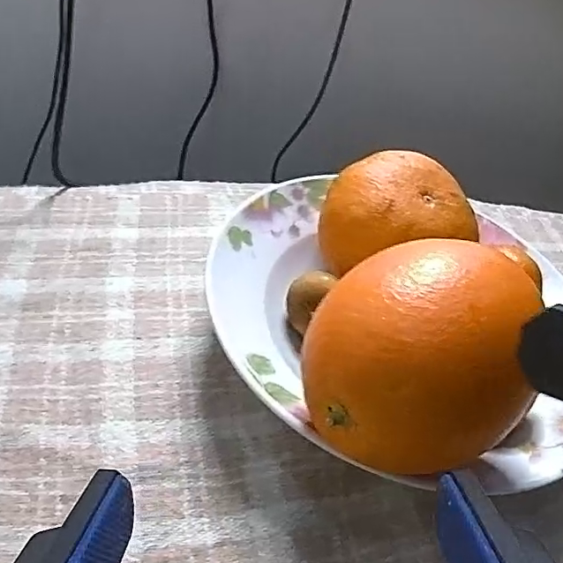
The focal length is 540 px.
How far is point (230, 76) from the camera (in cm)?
38.4
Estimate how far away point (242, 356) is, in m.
0.17
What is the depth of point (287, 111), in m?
0.42
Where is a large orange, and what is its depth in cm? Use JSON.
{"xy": [415, 381], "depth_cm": 12.0}
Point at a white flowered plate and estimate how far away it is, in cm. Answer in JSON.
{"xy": [267, 242], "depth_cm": 23.1}
